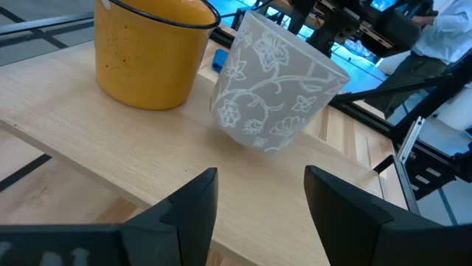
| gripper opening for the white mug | 8 cm |
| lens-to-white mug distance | 18 cm |
